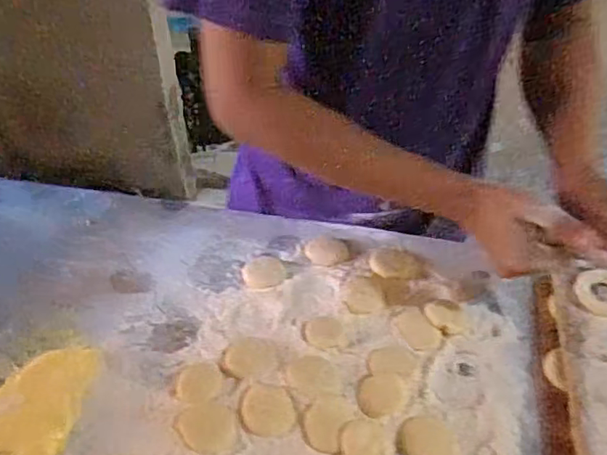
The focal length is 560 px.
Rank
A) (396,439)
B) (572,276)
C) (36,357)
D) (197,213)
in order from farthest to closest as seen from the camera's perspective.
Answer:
(197,213) → (572,276) → (36,357) → (396,439)

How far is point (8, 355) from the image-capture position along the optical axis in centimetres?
61.8

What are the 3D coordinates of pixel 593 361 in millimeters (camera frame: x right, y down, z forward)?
(306, 143, 603)

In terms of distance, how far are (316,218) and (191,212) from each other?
178 mm

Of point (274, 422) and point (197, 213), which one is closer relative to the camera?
point (274, 422)

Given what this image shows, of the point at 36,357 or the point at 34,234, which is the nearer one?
the point at 36,357

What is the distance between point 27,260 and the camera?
2.344 feet

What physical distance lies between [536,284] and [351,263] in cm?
22.5

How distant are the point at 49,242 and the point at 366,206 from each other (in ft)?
1.43

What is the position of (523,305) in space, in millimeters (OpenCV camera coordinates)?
(264, 95, 686)

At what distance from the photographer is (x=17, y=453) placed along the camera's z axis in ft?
1.72

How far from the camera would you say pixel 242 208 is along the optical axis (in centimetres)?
81.0

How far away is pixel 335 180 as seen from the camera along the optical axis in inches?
30.94

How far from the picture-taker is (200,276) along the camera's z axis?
715mm

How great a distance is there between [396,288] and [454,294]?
0.07 meters

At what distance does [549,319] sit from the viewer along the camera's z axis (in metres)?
0.66

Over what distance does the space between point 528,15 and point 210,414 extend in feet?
2.03

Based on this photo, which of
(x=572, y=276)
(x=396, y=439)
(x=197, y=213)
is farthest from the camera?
(x=197, y=213)

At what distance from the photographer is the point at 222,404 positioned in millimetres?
579

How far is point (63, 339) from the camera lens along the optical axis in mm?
635

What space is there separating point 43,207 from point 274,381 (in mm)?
439

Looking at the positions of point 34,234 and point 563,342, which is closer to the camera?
point 563,342

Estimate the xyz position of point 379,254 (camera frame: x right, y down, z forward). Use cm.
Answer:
(9.9, 3.6, 74.1)
